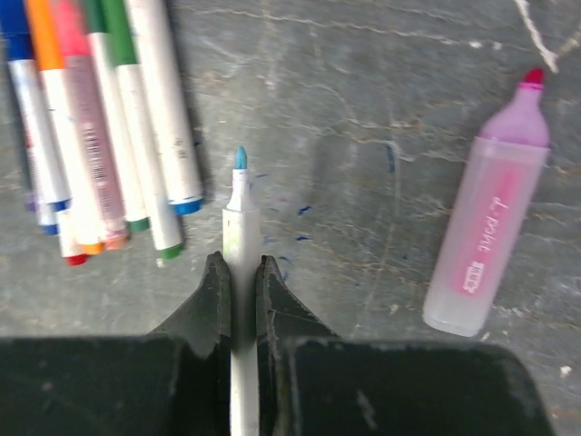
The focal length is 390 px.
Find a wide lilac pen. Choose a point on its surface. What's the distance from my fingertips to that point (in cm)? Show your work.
Where the fingertips would meet: pixel (247, 263), depth ≈ 15.0 cm
Wide lilac pen: pixel (508, 153), depth ≈ 13.4 cm
Ahead = object depth - fingertip depth = 13.4 - 15.0 = -1.6 cm
Right of the fingertips ≈ 9.0 cm
Down from the fingertips ≈ -3.9 cm
Straight-line distance = sqrt(ahead^2 + right^2 + down^2) = sqrt((-1.6)^2 + 9.0^2 + (-3.9)^2) = 9.9 cm
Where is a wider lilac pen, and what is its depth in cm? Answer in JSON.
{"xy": [81, 90], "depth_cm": 17.2}
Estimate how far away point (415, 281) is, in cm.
17.1
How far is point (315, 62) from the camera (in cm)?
15.8
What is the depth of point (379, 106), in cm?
15.6
